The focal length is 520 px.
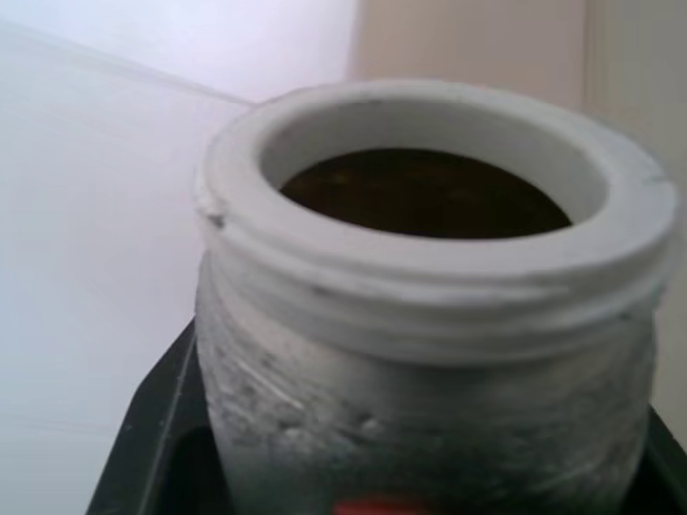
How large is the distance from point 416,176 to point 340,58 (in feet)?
2.203

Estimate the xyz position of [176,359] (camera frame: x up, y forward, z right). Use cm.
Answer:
(-1.4, 7.0, -2.3)

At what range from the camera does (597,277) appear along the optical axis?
5.8 cm

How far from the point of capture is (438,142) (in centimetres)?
6.3

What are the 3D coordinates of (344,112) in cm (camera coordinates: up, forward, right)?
(1.8, 6.3, 0.0)

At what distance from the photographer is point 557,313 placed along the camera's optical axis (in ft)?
0.190

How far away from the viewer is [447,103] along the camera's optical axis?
2.45 inches

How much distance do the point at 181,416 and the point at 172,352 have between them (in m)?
0.012

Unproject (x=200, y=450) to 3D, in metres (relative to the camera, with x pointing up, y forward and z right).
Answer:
(-0.023, 0.061, -0.017)

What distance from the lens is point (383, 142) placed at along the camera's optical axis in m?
0.063

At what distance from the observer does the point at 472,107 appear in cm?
6.7

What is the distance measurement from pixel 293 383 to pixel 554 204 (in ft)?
0.131

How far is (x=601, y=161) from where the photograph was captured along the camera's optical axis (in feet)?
0.201

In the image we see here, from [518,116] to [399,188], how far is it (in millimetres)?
17

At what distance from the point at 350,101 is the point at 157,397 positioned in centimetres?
4.4

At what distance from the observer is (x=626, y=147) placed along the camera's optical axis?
2.51 inches

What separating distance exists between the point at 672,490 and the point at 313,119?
0.063 metres

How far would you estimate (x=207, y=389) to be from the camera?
60mm
